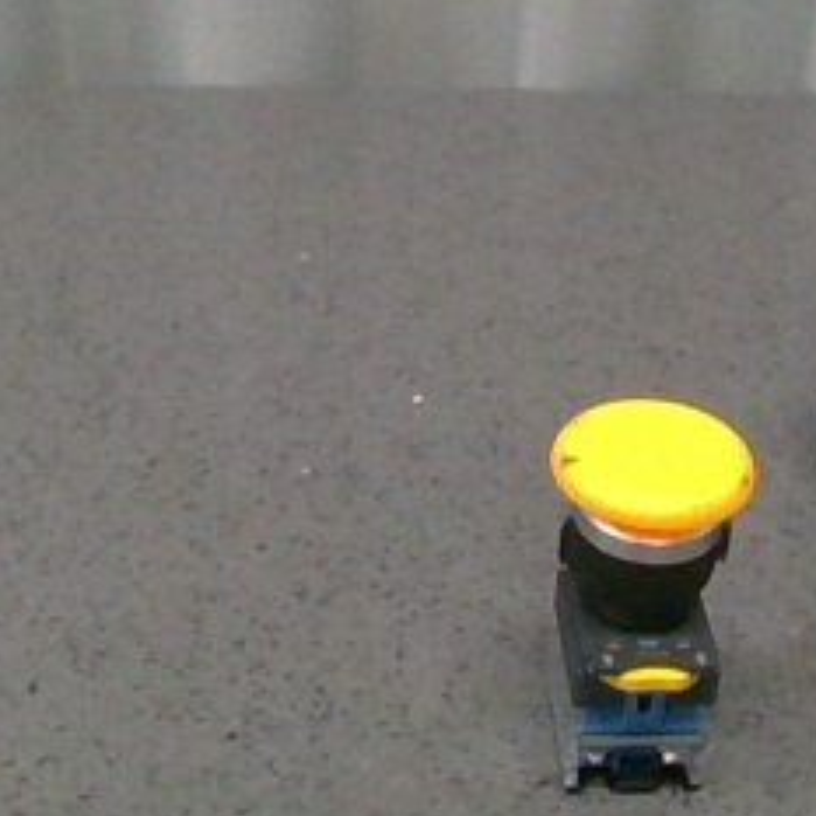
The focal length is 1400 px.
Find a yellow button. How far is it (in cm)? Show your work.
Position in the image: (646, 464)
Opposite edges: (551, 469), (754, 469)
Size in the image = 754 - 551 = 203 px
True size: about 3.8 cm
Depth = focal length * true size / size in the image = 1400 * 3.8 / 203 = 26.2 cm
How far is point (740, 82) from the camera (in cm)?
68.4
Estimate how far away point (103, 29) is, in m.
0.670
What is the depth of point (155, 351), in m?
0.450
